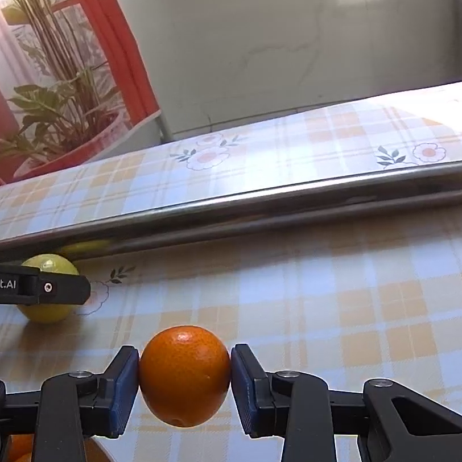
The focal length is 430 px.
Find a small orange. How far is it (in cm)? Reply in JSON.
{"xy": [183, 370], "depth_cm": 12.3}
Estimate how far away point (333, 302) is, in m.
0.219
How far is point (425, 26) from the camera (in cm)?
101.8
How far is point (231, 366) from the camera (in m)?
0.126
